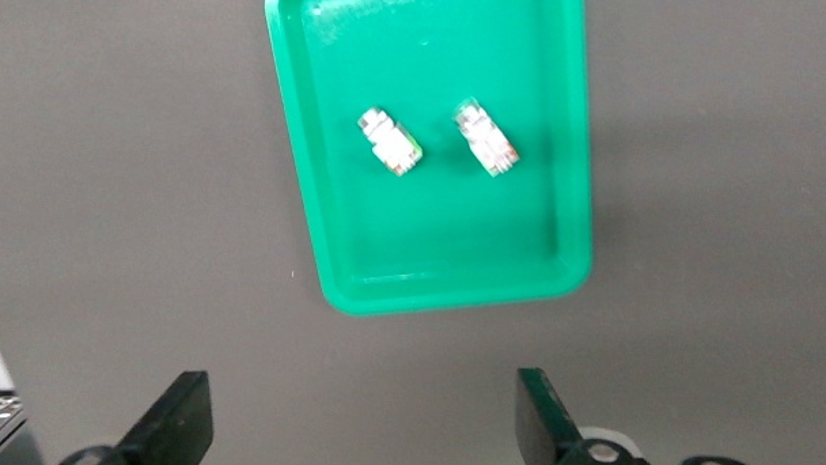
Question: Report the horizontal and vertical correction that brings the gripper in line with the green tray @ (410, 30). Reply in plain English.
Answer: About 2.1 cm to the right and 19.1 cm up.

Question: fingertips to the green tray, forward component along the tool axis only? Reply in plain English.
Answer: 32.5 cm in the pointing direction.

